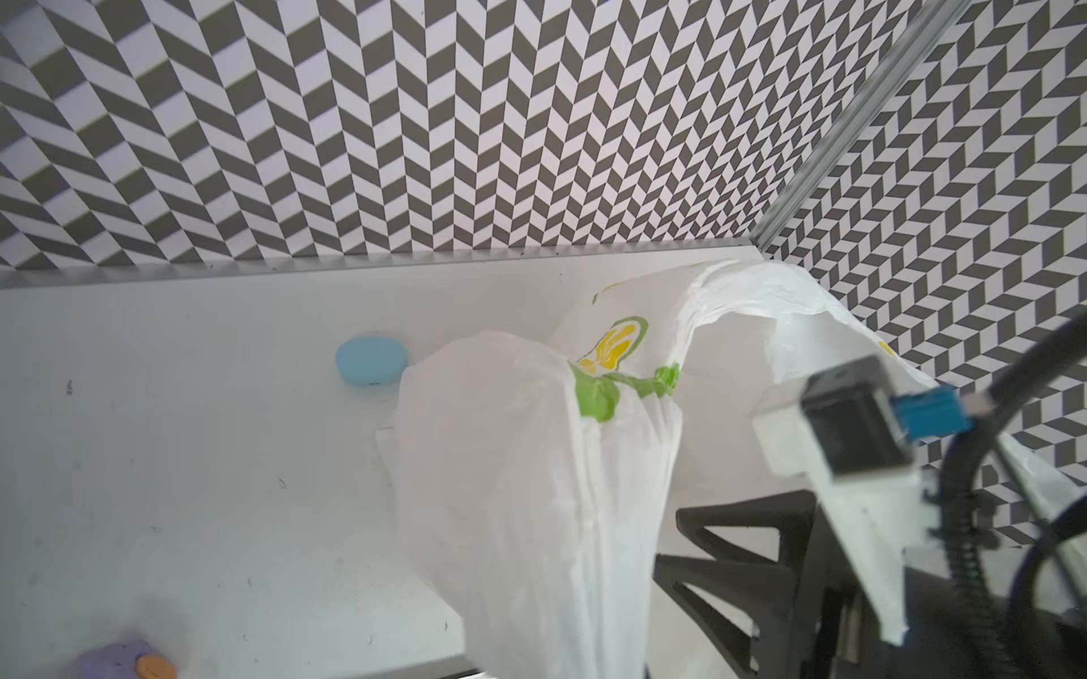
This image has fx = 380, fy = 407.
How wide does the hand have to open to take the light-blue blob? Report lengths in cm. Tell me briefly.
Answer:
Something like 4.6 cm.
